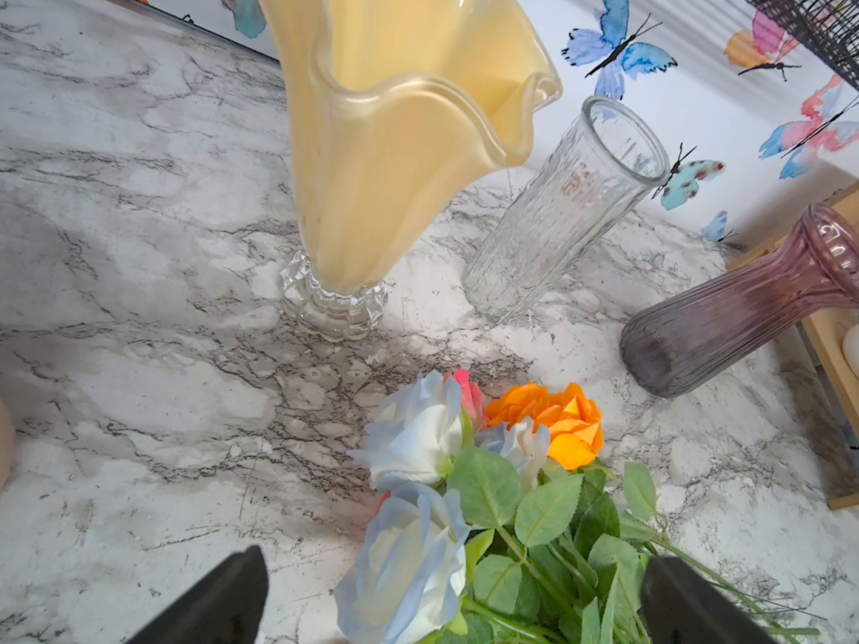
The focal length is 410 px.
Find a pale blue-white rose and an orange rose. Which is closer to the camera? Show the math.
Pale blue-white rose: pixel (396, 597), depth ≈ 17.5 cm
Orange rose: pixel (566, 413), depth ≈ 29.1 cm
Depths: 17.5 < 29.1
Closer: pale blue-white rose
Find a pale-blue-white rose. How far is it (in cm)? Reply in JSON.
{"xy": [510, 440], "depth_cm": 24.4}
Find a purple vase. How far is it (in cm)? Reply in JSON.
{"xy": [691, 334], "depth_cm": 40.9}
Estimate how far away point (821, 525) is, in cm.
51.1
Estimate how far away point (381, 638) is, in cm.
17.0
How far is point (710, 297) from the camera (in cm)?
39.6
